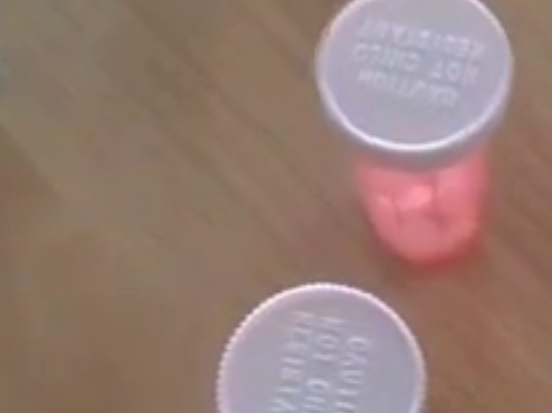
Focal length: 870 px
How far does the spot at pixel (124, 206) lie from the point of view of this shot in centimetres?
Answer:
Approx. 19.0 centimeters.
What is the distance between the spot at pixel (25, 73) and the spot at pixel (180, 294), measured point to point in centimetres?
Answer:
Approx. 6.4 centimeters.
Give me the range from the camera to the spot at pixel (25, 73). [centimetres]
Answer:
Approx. 20.6 centimeters.
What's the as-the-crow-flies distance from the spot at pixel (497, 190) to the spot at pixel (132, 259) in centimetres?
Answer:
Approx. 7.7 centimeters.
